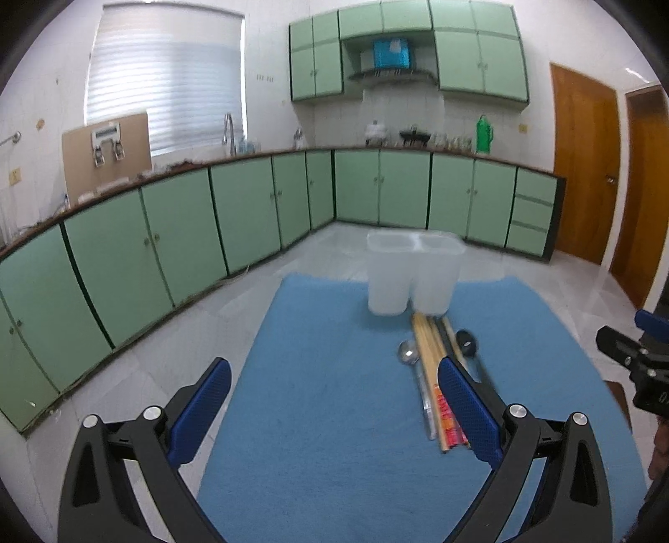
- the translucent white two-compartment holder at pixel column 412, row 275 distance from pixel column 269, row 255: 1577mm
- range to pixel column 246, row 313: 1285mm
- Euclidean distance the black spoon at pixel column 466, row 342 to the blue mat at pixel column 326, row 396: 211mm
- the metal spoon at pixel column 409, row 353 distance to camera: 330mm
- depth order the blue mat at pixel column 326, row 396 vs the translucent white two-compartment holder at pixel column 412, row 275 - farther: the translucent white two-compartment holder
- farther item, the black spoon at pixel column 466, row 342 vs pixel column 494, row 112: pixel column 494, row 112
